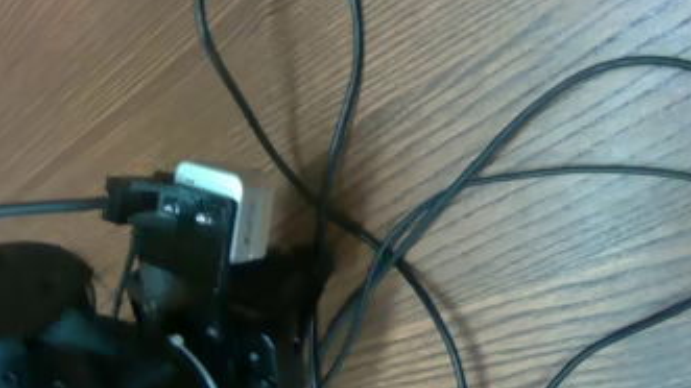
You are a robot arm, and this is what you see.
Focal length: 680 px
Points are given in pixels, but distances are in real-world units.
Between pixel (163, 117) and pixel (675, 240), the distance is 0.330 m.
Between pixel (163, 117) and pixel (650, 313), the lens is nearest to pixel (650, 313).
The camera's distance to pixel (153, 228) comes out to 0.313 m.
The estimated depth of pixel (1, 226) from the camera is 0.583 m.
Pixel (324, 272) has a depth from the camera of 0.405 m.
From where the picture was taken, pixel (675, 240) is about 0.310 m away.
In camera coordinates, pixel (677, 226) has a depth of 0.309 m.
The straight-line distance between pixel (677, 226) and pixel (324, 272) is 0.196 m.
